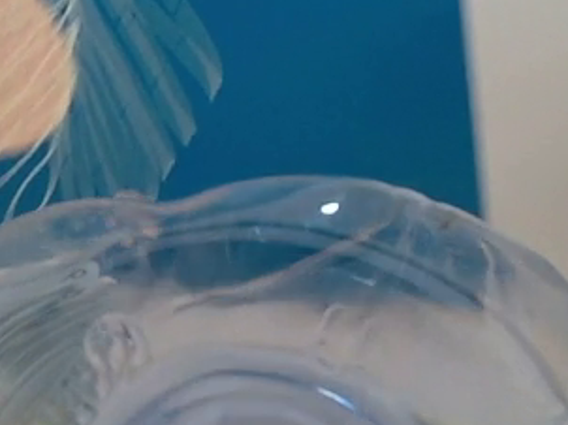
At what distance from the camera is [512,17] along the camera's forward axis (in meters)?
0.33

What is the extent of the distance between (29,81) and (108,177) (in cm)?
7.8

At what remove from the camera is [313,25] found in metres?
0.36

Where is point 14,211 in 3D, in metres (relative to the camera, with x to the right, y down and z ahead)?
(-0.194, -0.001, 0.519)

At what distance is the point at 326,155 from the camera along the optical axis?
411 millimetres

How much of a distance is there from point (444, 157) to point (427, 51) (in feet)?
0.20

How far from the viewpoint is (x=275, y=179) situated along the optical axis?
0.43 metres

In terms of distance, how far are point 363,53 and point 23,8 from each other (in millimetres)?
190

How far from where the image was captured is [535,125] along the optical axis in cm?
36.6

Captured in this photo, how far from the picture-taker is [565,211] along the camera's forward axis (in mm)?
396

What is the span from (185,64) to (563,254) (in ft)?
0.76

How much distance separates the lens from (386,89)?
375 millimetres

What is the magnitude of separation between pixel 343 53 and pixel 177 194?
151mm

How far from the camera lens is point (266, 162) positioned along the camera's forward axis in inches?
16.82

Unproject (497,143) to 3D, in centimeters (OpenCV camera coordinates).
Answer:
(10.6, -3.4, 37.9)

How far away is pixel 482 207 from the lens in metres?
0.41

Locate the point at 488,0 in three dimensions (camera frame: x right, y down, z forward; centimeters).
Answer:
(8.9, -9.3, 33.2)

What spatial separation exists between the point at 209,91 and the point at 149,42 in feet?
0.14
